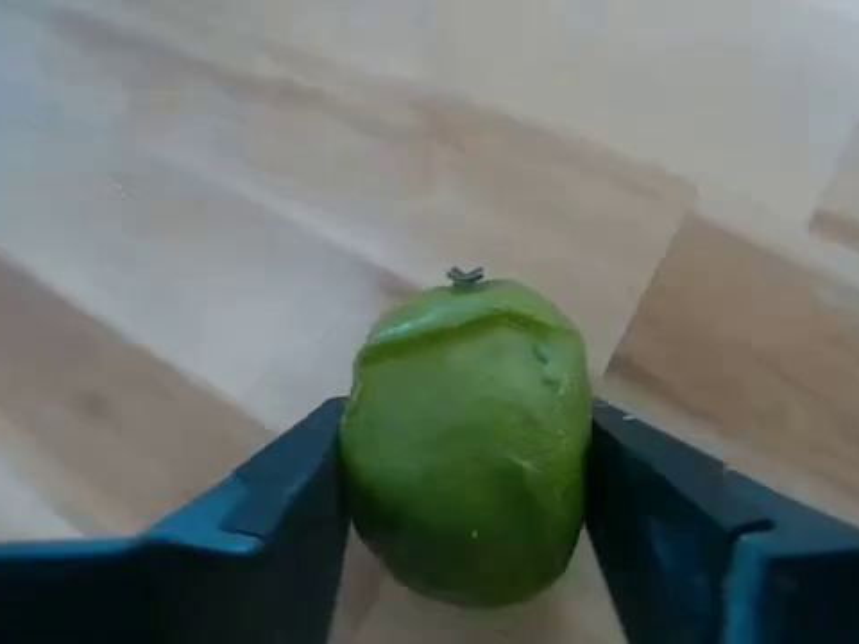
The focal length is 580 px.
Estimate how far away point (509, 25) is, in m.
0.14
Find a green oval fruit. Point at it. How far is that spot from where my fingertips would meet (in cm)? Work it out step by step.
Where the fingertips would meet: pixel (475, 421), depth: about 10.9 cm
Green oval fruit: pixel (466, 428), depth: about 8.2 cm
Forward = object depth - fingertip depth = 8.2 - 10.9 = -2.7 cm
Right of the fingertips: about -0.4 cm
Down from the fingertips: about -0.4 cm
Straight-line distance = sqrt(forward^2 + right^2 + down^2) = sqrt((-2.7)^2 + (-0.4)^2 + (-0.4)^2) = 2.8 cm
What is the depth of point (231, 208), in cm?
14.4
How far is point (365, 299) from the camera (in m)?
0.13
